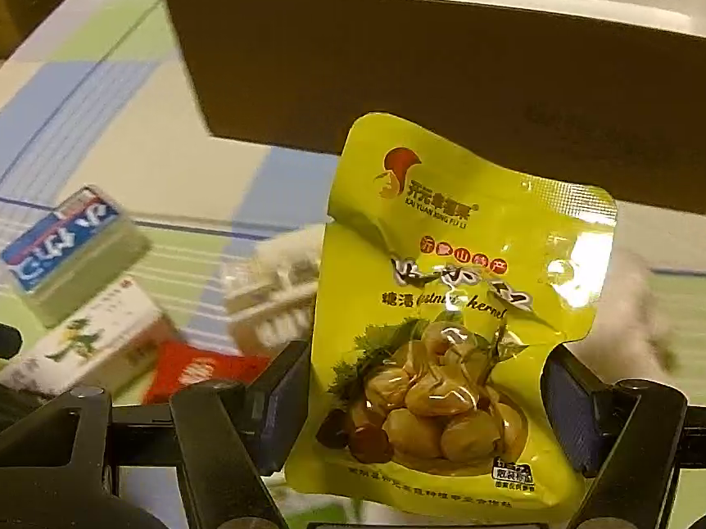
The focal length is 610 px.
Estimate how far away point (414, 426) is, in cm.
12.8
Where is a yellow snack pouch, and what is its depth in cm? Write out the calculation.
Position in the image: (458, 269)
Endpoints: (317, 299), (566, 340)
Size in the image = √((566 − 317)² + (340 − 299)²) = 252 px
Actual size ≈ 5.9 cm
Distance from the camera = focal length × actual size / size in the image = 610 × 5.9 / 252 = 14.3 cm
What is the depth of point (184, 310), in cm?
31.9
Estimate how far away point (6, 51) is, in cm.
106.8
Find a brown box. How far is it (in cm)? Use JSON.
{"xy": [562, 25], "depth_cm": 28.1}
